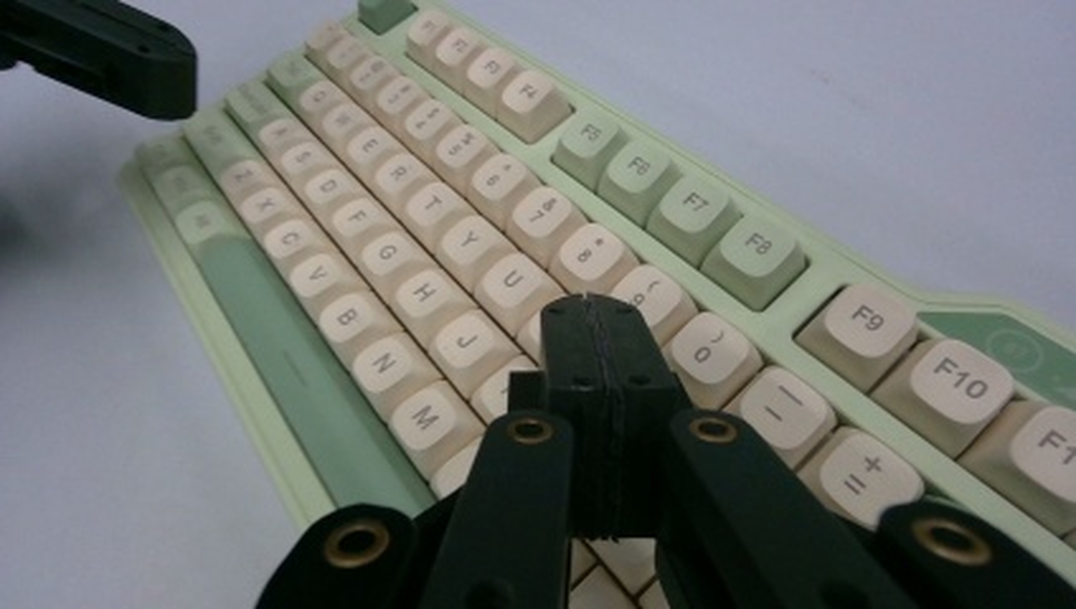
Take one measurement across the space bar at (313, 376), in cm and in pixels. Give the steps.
Actual size ≈ 1.8 cm
Edge pixels: (277, 402), (337, 360)
Size in the image = √((337 - 277)² + (402 - 360)²) = 73 px
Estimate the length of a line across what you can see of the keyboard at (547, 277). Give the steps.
Actual size ≈ 24.3 cm
Edge pixels: (155, 247), (1031, 314)
Size in the image = √((1031 - 155)² + (314 - 247)²) = 879 px
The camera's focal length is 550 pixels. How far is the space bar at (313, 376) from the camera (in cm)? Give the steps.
Distance = focal length · actual size / size in the image = 550 · 1.8 / 73 = 13.6 cm
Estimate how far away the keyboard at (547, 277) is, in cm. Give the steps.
Distance = focal length · actual size / size in the image = 550 · 24.3 / 879 = 15.2 cm
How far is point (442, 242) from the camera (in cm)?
15.3
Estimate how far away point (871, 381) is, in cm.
11.5
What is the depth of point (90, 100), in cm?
27.9
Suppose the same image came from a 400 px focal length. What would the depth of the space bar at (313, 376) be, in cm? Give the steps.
Distance = focal length · actual size / size in the image = 400 · 1.8 / 73 = 9.9 cm
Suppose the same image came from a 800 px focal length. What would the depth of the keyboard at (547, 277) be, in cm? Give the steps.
Distance = focal length · actual size / size in the image = 800 · 24.3 / 879 = 22.1 cm
